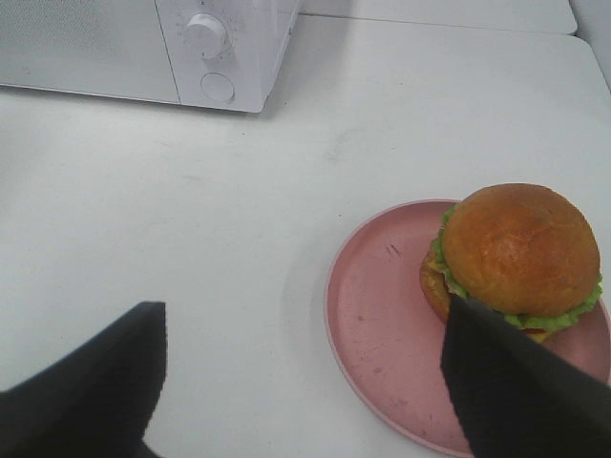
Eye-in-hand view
Advance the TCP 30cm along its approach direction: would it remain short of the burger at 521,253? Write 1 for yes and 0 for no.
0
Checking alignment with the round pink plate at 371,325: does the arm go left or right?
Right
Would the hand remain short of the round pink plate at 371,325 following a 30cm forward move along its axis? Write 1 for yes and 0 for no.
0
How far laterally do the gripper fingers have to travel to be aligned with the burger at 521,253? Roughly is fine.
Right: 13cm
